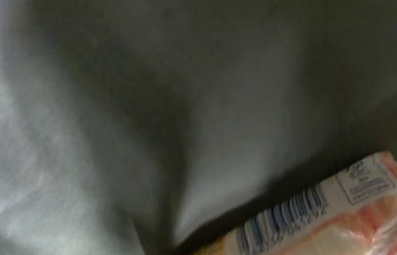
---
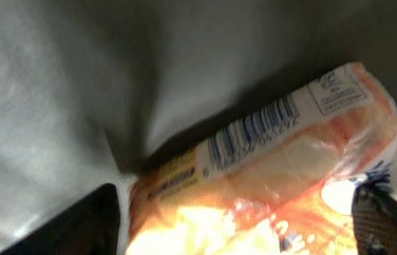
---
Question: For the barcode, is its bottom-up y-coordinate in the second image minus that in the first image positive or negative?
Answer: positive

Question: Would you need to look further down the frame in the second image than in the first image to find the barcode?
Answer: no

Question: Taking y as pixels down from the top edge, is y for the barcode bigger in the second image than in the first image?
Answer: no

